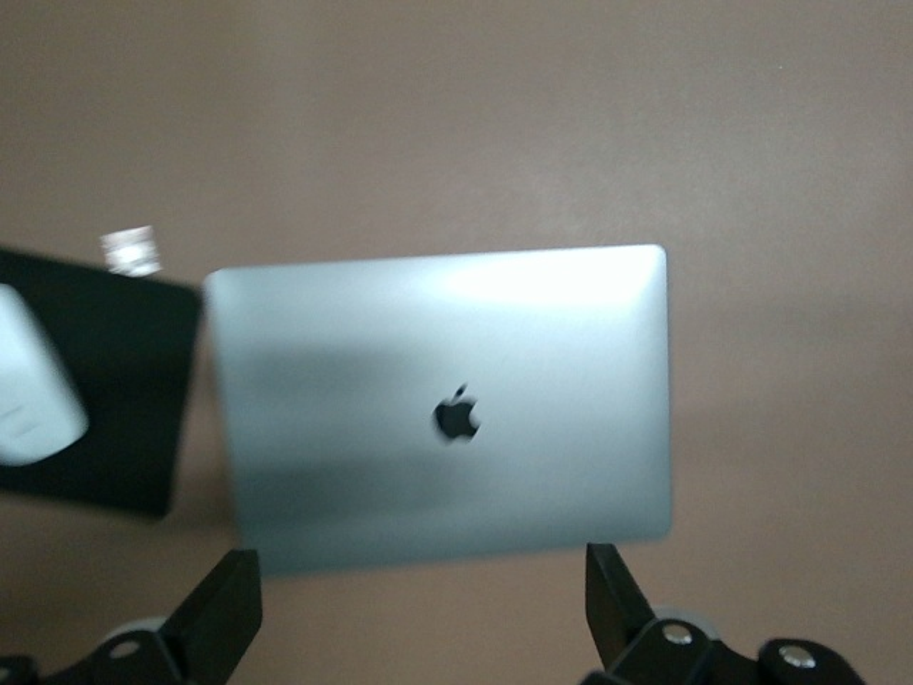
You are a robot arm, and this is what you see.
### Camera-to-laptop seen at column 454, row 406 range?
A: 24.9 cm
B: 37.7 cm
C: 16.4 cm
B

### real length of the laptop seen at column 454, row 406?
A: 59.4 cm
B: 30.5 cm
B

### need width of the laptop seen at column 454, row 406
A: 20.9 cm
B: 13.4 cm
A

